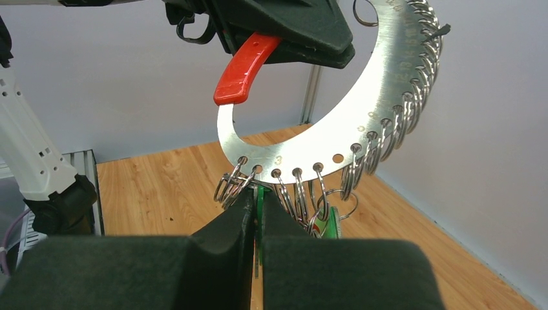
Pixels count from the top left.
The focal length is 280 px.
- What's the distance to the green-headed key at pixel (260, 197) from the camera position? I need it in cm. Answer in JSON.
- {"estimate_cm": 12.1}
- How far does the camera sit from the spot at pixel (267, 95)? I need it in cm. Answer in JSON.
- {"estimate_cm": 95.1}
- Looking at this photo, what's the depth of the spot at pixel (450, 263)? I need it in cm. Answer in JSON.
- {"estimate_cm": 60.5}
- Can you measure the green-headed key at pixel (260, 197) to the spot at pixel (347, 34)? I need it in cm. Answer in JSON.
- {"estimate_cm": 8.9}
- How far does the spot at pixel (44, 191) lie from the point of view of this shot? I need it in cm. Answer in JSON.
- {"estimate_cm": 40.7}
